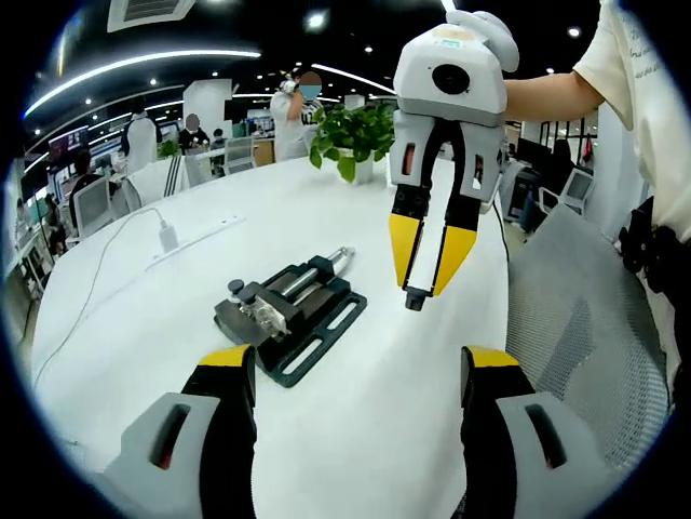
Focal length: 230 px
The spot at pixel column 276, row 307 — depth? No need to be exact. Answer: 21 cm
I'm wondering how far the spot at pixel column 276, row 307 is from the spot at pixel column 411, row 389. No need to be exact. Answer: 15 cm
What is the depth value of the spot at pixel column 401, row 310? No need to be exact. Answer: 27 cm
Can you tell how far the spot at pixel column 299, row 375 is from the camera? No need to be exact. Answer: 19 cm
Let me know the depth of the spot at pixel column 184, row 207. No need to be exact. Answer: 61 cm
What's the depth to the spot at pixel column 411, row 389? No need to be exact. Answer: 18 cm
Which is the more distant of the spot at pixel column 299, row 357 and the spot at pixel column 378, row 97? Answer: the spot at pixel column 378, row 97
